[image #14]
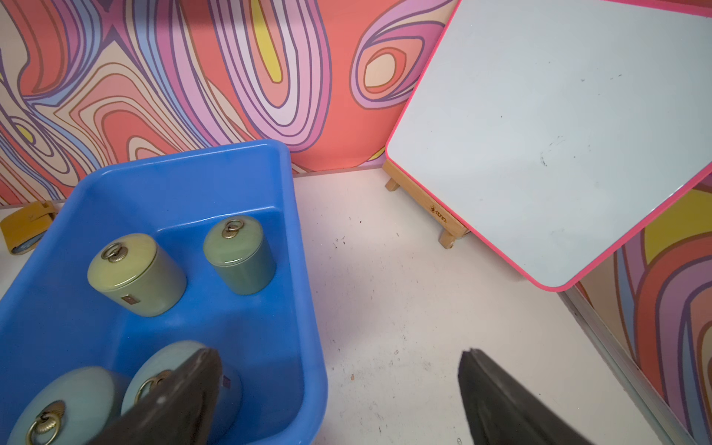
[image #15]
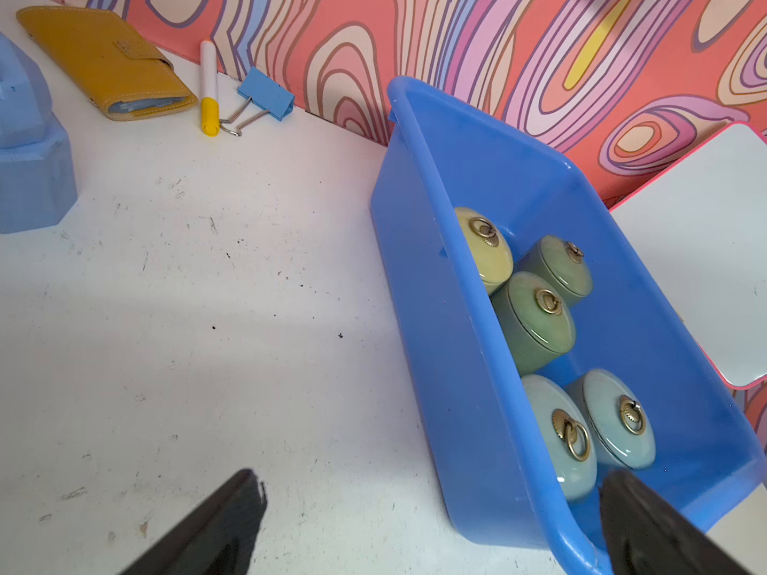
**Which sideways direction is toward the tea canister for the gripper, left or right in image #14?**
left

